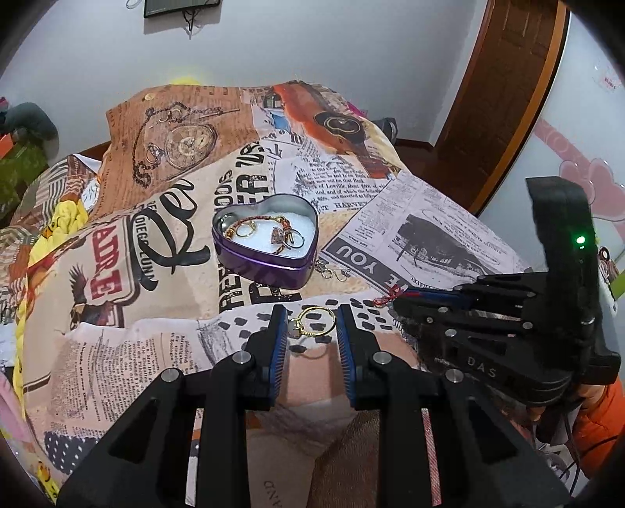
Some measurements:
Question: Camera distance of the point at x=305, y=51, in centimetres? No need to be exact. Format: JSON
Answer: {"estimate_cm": 105}

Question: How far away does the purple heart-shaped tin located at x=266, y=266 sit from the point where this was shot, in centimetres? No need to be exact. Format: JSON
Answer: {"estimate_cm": 19}

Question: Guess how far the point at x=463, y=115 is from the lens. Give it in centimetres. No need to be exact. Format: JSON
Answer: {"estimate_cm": 149}

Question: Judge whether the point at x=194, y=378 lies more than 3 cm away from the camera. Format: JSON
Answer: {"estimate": true}

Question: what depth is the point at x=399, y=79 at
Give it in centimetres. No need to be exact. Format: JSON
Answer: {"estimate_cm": 137}

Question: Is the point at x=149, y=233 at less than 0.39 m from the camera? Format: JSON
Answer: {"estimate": true}

